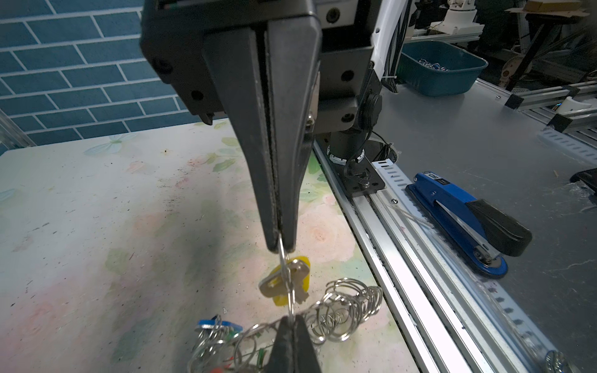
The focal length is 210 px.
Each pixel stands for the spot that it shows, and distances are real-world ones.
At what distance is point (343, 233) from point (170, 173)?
0.347 metres

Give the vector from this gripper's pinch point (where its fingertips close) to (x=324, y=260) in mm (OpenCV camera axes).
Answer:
(46, 20, 186)

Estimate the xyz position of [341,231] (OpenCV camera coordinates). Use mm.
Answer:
(75, 38, 309)

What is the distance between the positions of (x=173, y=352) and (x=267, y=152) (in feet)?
0.801

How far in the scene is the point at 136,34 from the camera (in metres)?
0.457

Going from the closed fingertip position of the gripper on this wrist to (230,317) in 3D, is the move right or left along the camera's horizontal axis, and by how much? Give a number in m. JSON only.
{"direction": "left", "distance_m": 0.067}

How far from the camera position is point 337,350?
0.705 feet

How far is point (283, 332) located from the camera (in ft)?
0.265

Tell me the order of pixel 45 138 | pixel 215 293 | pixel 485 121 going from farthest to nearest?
pixel 45 138 > pixel 485 121 > pixel 215 293

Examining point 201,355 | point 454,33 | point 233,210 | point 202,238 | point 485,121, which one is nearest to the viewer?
point 201,355

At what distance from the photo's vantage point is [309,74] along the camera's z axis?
6.9cm

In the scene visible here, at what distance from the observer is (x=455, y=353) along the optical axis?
208 millimetres

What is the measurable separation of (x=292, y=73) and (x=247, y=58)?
15mm

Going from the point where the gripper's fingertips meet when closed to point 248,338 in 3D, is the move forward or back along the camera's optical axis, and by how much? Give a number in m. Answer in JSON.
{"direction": "forward", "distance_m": 0.128}

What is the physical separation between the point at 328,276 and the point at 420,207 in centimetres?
18.6

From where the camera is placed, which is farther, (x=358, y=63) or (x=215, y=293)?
(x=215, y=293)

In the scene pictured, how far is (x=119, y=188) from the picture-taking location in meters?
0.395

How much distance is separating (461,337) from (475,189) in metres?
0.242

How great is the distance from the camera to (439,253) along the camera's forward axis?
27.6 centimetres

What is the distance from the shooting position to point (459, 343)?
8.52 inches

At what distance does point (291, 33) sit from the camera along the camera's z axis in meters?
0.065

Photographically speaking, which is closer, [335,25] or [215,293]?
[335,25]

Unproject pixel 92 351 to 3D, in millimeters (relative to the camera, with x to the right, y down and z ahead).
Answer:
(-213, 147, 223)

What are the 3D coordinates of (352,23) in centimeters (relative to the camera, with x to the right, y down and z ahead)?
(2.4, -6.4, 7.9)

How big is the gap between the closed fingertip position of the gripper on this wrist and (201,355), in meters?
0.178

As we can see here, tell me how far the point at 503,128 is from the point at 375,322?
530 millimetres

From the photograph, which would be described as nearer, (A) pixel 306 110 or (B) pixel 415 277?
(A) pixel 306 110
